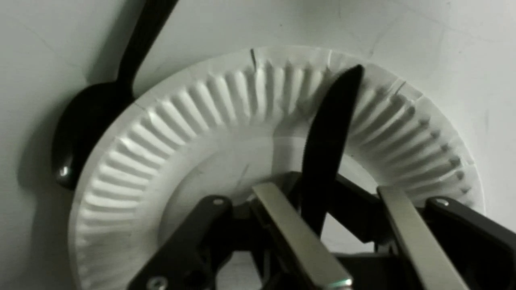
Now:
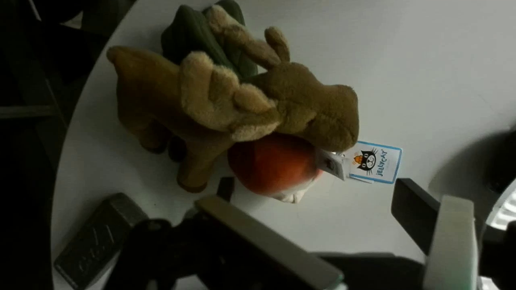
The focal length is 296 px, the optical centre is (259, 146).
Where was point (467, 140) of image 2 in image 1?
[37, 104]
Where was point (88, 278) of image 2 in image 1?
out of view
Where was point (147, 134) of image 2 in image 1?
out of view
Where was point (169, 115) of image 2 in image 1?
out of view
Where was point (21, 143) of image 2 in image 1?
out of view
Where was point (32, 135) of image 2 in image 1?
out of view
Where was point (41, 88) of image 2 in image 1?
out of view
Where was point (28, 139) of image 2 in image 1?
out of view
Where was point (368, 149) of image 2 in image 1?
out of view
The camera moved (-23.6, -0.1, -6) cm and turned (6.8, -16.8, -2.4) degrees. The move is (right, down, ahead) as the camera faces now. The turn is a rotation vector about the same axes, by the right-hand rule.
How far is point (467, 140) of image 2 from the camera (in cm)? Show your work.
Match in image 1: (37, 104)
Lens distortion: small
With the camera's turn undone = (37, 104) rotated by (-6.8, 16.8, 2.4) degrees = (153, 137)
Parallax in x = 153 - 467 = -314 px
Pixels from centre = 153 - 259 = -106 px
Depth = (focal length · move right - pixels from centre · move ahead) / parallax = (296 · (-23.6) - (-106) · (-6)) / (-314) = (-6985.6 - 636) / (-314) = -7621.6 / (-314) = 24.3 cm
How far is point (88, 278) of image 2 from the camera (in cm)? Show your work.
Match in image 1: out of view, so can't triangulate
Depth ≈ 33.3 cm
